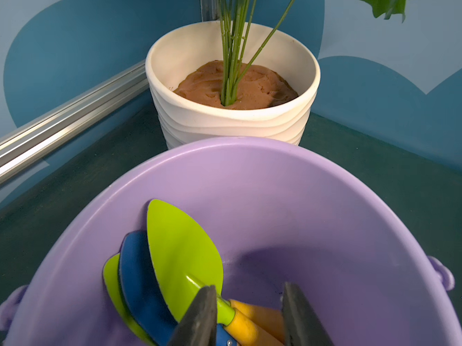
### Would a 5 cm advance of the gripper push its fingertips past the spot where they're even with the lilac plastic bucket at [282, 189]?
No.

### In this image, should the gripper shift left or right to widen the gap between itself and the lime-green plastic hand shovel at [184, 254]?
Right.

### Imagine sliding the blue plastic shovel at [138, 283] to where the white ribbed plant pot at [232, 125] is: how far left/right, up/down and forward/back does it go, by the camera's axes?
Right: 5.4 cm, up: 10.2 cm, forward: 6.9 cm.

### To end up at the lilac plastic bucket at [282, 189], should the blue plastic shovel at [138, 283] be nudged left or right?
Right.

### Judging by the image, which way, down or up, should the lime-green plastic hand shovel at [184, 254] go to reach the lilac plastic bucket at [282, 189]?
Up.

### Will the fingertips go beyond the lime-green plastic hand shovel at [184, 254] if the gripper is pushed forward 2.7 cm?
No.

